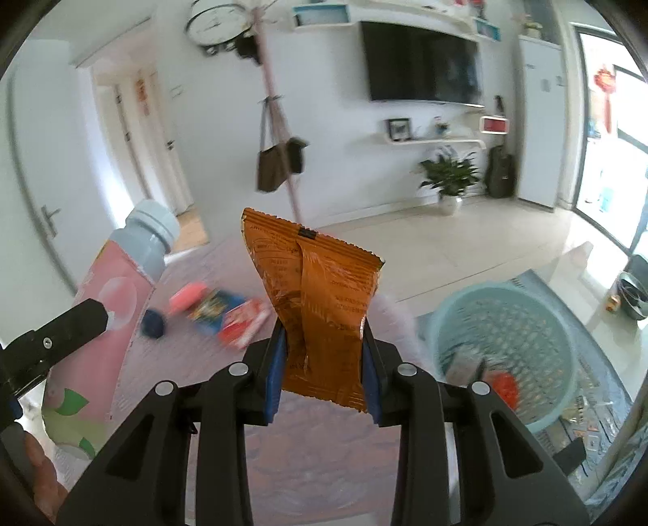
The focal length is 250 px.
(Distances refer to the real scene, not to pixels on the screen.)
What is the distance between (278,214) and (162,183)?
202.8cm

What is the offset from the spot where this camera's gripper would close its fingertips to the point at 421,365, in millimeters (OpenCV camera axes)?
(93, 61, 81)

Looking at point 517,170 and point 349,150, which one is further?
point 517,170

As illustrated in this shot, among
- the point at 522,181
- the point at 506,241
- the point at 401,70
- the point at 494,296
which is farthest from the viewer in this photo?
the point at 522,181

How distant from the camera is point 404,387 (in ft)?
0.226

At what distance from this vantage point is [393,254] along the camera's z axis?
152.9 cm

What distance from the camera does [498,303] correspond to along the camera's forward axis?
0.368 metres

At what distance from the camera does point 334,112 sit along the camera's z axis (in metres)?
1.449

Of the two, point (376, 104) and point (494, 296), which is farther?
point (376, 104)

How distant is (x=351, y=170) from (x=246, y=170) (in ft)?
2.449

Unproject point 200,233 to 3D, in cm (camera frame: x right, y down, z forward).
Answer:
(-122.3, -30.3, 226.4)

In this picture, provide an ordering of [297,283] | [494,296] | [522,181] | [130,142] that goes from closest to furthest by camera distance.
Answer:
[297,283] < [494,296] < [522,181] < [130,142]

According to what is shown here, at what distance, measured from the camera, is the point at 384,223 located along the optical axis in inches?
72.13

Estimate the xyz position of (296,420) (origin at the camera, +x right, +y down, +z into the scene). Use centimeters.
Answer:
(-2.4, 13.9, 18.8)

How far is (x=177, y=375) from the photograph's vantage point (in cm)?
23.4

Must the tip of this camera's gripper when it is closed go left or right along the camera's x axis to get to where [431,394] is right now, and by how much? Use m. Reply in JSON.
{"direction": "right", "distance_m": 0.031}

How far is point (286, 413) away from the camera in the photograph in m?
0.194

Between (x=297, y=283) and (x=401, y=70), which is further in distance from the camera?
(x=401, y=70)

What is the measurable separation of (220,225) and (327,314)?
1851 mm

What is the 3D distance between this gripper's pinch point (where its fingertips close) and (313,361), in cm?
2.9

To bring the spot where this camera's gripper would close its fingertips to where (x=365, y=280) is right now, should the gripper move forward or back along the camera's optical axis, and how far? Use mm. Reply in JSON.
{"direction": "back", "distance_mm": 27}

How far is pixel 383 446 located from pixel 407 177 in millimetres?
1970

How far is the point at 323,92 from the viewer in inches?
53.45

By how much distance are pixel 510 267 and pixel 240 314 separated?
1.621 m

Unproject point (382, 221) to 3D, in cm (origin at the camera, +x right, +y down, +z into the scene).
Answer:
(45.4, -32.0, 186.0)

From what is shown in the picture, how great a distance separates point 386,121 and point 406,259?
99.8 cm

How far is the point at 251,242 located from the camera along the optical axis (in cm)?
10.5
